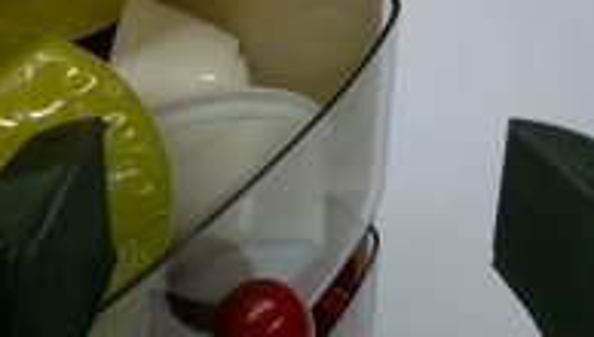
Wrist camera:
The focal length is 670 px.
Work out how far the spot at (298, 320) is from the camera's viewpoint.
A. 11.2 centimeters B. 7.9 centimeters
A
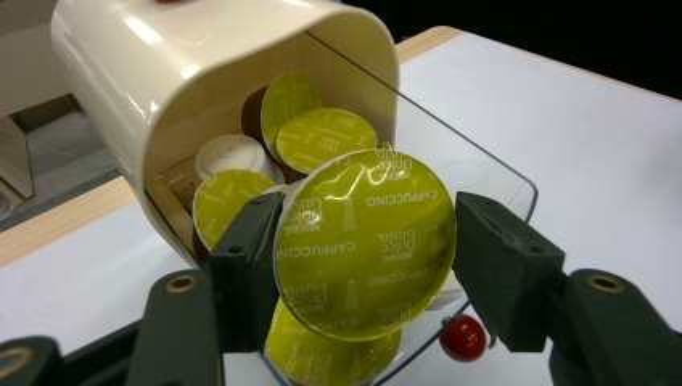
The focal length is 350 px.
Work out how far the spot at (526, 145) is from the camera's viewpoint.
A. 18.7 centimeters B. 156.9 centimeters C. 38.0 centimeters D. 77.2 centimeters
C
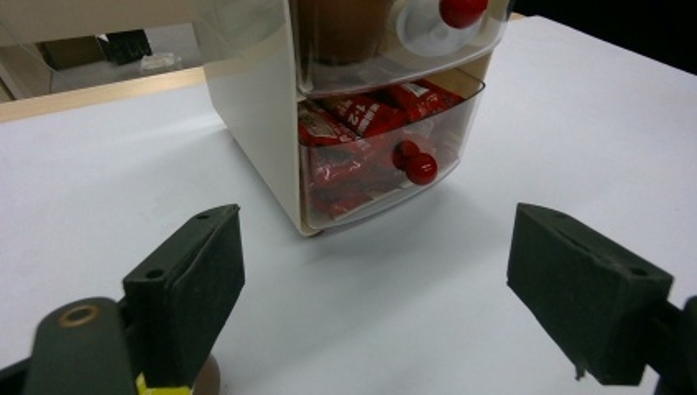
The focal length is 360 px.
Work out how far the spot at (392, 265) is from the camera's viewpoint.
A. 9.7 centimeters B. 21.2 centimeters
B
